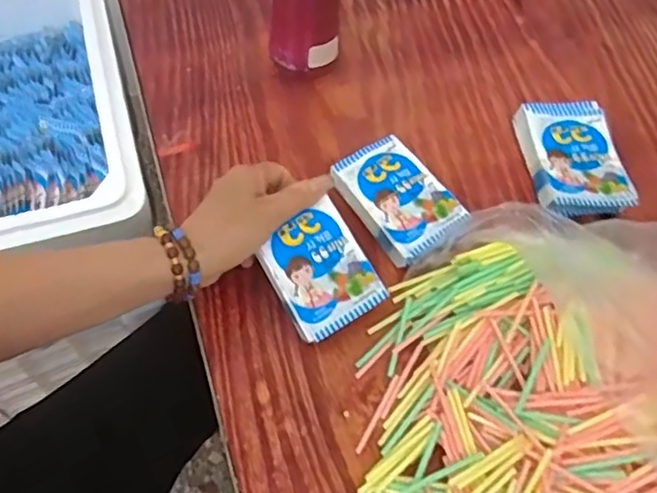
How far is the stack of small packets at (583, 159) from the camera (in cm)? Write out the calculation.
Opposite edges: (554, 102), (594, 215)
Actual size ≈ 10.7 cm
Size in the image = √((594 - 554)² + (215 - 102)²) = 120 px
Focal length ≈ 610 px
Depth = focal length × actual size / size in the image = 610 × 10.7 / 120 = 54.4 cm
